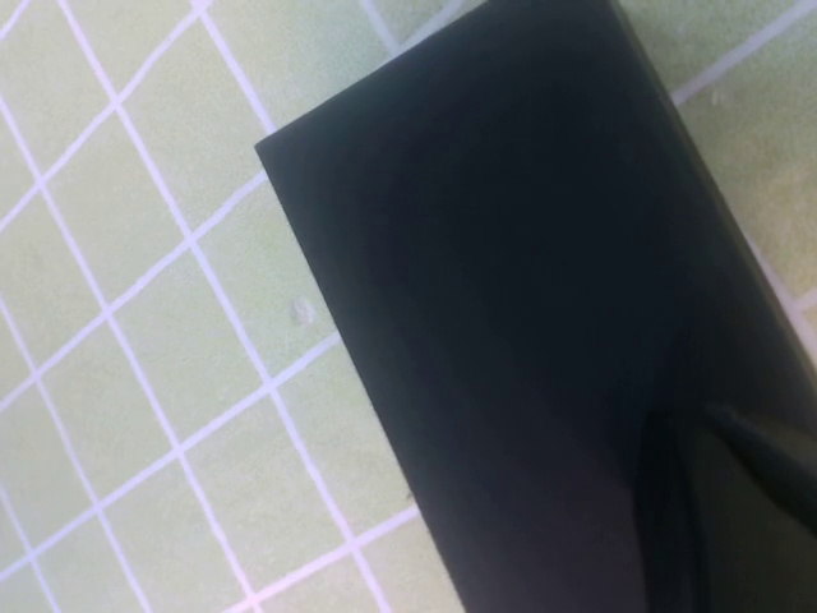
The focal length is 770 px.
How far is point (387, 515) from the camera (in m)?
0.196
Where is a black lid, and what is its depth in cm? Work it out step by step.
Position in the image: (511, 256)
Endpoints: (374, 403), (733, 223)
Size in pixels = sqrt((733 - 374)^2 + (403 - 223)^2) = 402 px
Physical size: about 7.1 cm
Depth = focal length * physical size / size in pixels = 770 * 7.1 / 402 = 13.6 cm
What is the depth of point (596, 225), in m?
0.131
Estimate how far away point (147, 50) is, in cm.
21.9
